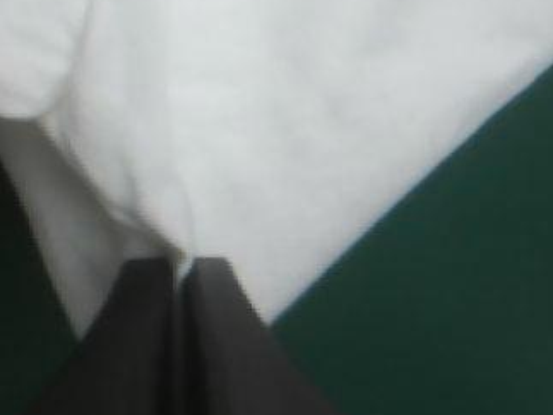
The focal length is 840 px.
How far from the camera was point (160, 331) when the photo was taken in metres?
0.097

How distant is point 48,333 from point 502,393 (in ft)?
0.364

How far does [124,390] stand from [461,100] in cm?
11.8

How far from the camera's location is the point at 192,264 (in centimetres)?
11.4

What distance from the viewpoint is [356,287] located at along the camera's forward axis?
19.8cm

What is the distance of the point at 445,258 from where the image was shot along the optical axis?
0.204 m

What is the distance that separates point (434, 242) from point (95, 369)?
126 millimetres

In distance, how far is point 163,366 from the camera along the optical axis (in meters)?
0.099

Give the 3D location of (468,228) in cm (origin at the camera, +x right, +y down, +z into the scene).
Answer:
(4.3, 0.4, 20.3)

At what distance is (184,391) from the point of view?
0.367 ft

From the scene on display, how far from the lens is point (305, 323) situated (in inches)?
7.72

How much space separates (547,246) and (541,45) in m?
0.049

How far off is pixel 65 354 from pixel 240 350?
97 millimetres

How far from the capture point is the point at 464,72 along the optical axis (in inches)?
7.10

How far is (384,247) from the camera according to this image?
0.197 m

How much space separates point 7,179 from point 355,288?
0.268 ft

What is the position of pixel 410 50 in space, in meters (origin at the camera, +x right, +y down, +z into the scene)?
(0.027, -0.032, 0.175)

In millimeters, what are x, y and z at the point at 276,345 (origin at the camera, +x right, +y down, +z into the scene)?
(0, 15, 96)
